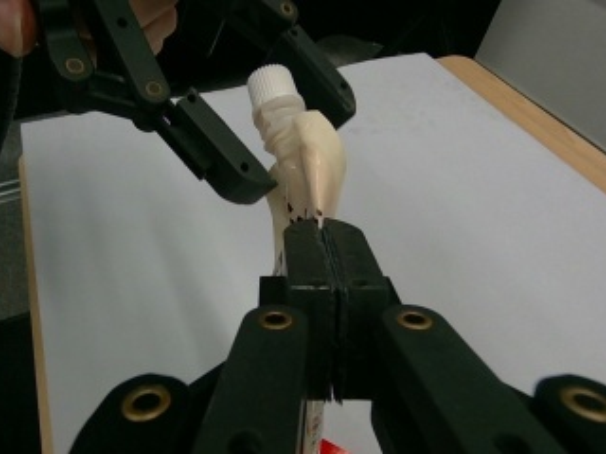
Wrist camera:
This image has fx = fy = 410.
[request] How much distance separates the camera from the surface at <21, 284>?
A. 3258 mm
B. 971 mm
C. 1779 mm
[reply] B.
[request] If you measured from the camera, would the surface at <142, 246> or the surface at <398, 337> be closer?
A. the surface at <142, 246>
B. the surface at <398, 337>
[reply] B.
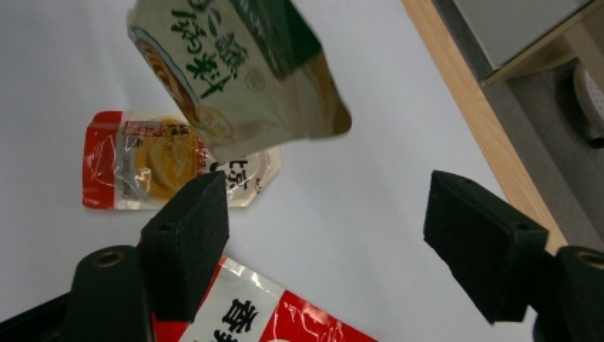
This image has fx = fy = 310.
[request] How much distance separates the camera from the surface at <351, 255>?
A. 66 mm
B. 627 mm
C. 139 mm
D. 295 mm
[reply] D.
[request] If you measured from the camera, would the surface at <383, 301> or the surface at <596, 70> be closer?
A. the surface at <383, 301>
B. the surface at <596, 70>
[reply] A.
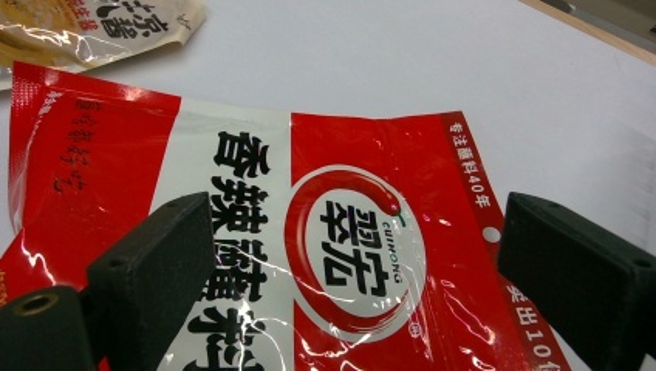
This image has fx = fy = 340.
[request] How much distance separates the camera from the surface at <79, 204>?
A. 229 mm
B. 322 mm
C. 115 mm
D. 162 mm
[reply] C.
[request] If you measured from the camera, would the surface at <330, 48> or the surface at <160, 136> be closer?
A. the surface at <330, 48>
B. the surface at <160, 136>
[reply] B.
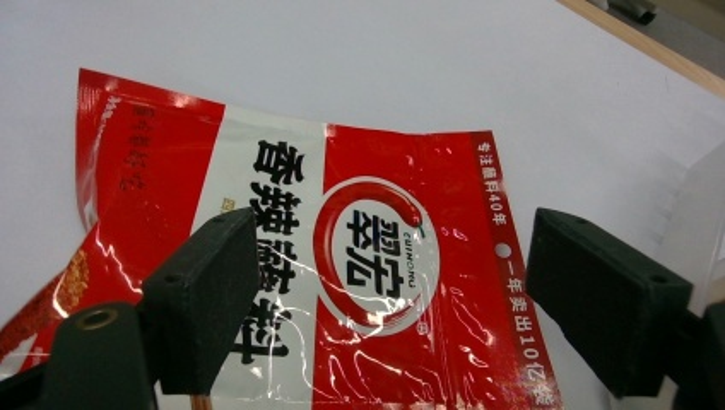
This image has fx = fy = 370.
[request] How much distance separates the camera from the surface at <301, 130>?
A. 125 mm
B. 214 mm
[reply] B.
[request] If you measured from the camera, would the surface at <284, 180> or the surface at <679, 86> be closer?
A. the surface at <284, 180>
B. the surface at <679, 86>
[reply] A.
